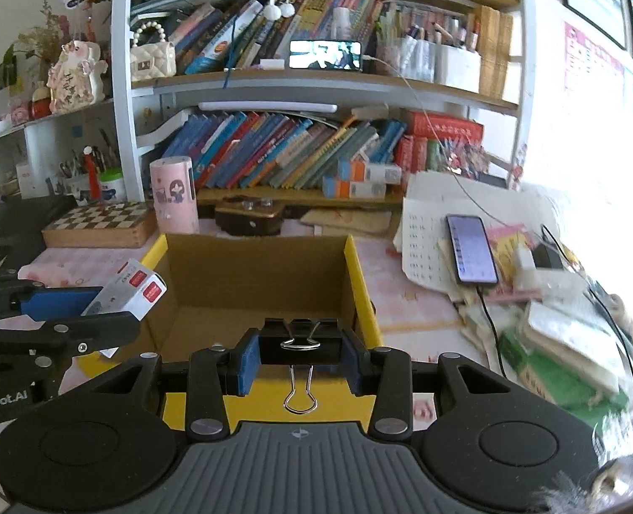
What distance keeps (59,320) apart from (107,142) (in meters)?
0.927

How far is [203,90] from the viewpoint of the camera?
28.78 inches

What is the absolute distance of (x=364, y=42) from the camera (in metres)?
0.567

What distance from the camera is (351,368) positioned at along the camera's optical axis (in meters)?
0.106

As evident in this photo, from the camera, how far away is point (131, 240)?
1.790 ft

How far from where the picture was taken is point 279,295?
41.3 cm

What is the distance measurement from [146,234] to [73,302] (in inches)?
19.66

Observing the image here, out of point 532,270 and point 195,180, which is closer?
point 532,270

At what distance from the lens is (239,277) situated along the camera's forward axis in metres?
0.395

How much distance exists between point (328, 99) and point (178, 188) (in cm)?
44.1

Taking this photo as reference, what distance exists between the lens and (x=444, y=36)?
532 millimetres

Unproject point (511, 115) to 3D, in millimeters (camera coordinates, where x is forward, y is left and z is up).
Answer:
(614, -493, 351)

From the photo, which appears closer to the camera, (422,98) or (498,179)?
(498,179)

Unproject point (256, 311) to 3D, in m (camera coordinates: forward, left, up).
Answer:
(0.423, 0.083, -0.076)

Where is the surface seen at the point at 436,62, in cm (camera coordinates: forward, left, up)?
(54.4, -26.2, 41.6)

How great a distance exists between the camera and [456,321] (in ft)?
1.380

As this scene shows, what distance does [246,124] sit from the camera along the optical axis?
0.675 meters

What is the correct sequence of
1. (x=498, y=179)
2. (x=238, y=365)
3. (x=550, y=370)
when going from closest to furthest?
1. (x=238, y=365)
2. (x=550, y=370)
3. (x=498, y=179)

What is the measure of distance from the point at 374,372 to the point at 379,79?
0.629 metres

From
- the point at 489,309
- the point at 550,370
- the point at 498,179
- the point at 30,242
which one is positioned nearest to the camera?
the point at 550,370

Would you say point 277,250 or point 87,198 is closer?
point 277,250

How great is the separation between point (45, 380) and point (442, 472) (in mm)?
119

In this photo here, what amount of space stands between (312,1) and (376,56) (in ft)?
0.651
